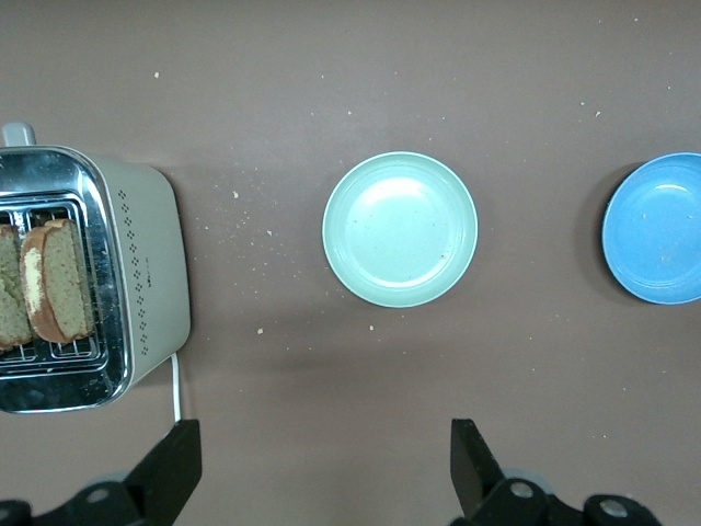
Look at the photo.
<question>Robot, how far forward along the approach axis is the toaster at (121, 203) from your fingertips (m)?</question>
<answer>0.249 m.</answer>
<question>distance camera the bread slice at (52, 265)
Give it in m.</question>
<answer>0.346 m.</answer>
<question>Distance and direction, both horizontal and vertical, from the gripper's aim to the bread slice at (52, 265) (m)?</question>
<answer>0.239 m left / 0.048 m up.</answer>
<question>The toaster at (121, 203) is the target. How far do I shift sideways and vertically to align (m)?</question>
<answer>0.213 m left / 0.102 m up.</answer>
